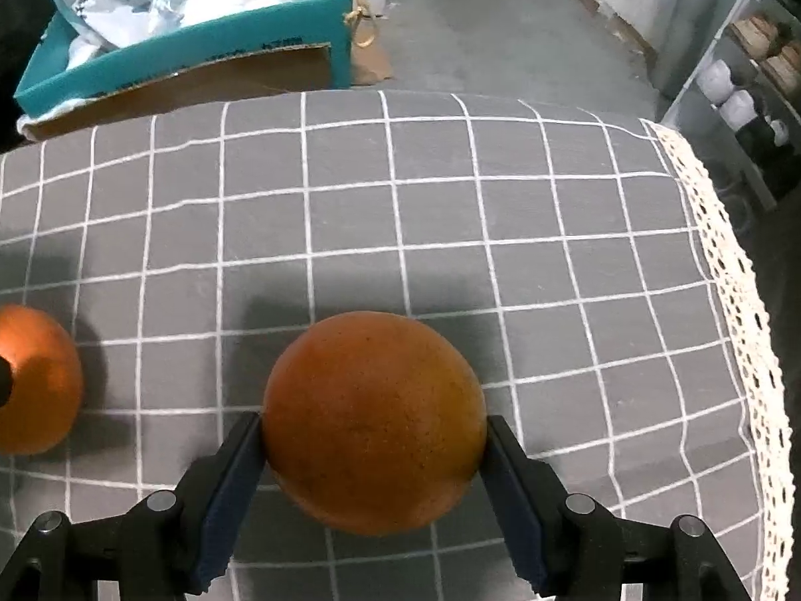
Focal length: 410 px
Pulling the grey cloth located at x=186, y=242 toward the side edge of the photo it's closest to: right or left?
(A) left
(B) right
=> (A) left
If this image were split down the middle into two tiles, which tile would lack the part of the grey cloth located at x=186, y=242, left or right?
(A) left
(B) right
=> (B) right
